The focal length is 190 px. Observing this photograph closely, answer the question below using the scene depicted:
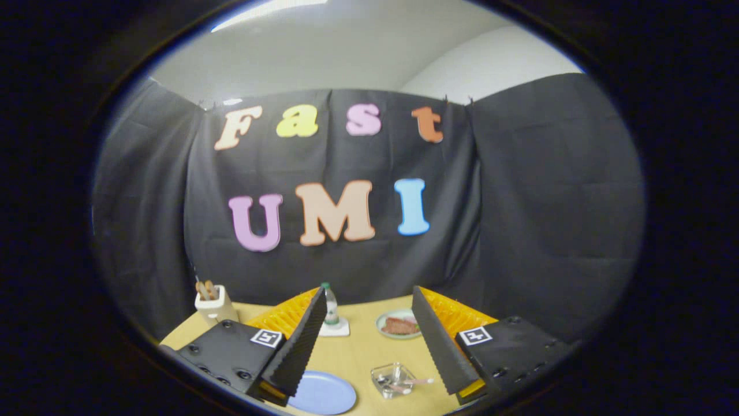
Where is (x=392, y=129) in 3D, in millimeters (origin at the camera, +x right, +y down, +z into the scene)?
(93, -474, 822)

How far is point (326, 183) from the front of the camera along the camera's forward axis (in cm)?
77.3

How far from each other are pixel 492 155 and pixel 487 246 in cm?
53.9

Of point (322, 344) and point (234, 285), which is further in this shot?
point (234, 285)

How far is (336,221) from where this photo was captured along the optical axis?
78.4 cm

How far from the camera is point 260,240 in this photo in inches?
28.32

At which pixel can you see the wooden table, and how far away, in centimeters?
(361, 346), 45.7 centimeters

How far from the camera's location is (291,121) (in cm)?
73.0

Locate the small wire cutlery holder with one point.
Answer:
[392,378]

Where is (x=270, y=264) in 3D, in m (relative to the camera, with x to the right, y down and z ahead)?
(-0.455, 0.250, 0.727)

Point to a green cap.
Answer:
(327, 285)

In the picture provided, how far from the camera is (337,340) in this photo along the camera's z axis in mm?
485

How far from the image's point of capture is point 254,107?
676 mm

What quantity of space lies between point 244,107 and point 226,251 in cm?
85.0

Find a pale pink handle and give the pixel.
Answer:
(420,381)

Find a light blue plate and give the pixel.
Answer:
(323,394)

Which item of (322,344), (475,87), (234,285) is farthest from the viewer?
(475,87)

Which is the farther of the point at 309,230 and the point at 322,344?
the point at 309,230

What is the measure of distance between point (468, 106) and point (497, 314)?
4.474 ft

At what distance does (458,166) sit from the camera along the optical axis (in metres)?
0.873

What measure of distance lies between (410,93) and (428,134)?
1.047ft

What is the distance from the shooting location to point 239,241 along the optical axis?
2.288 feet
